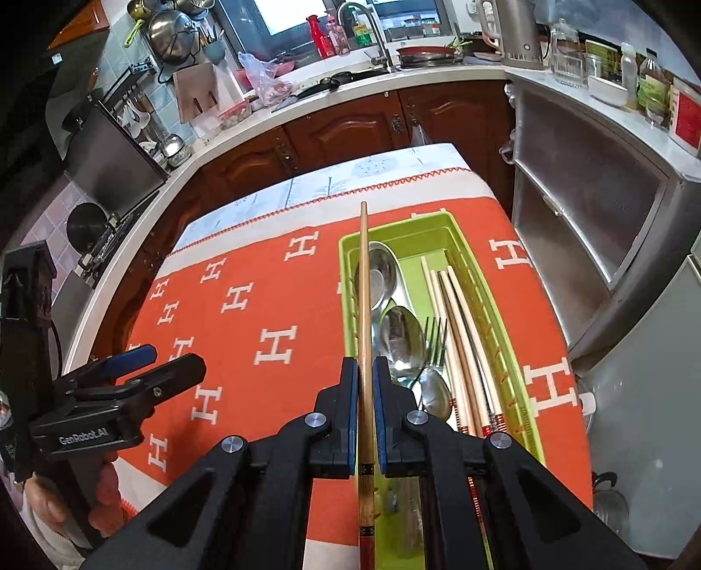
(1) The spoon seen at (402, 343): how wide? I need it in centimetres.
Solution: The spoon seen at (402, 343) measures 3.8 centimetres across.
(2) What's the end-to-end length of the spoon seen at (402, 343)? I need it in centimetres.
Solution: The actual length of the spoon seen at (402, 343) is close to 6.3 centimetres.
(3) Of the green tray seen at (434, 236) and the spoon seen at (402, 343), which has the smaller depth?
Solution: When the green tray seen at (434, 236) and the spoon seen at (402, 343) are compared by distance to the camera, the closer is the spoon.
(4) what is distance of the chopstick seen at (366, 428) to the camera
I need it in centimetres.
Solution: The range from the camera to the chopstick seen at (366, 428) is 9.7 centimetres.
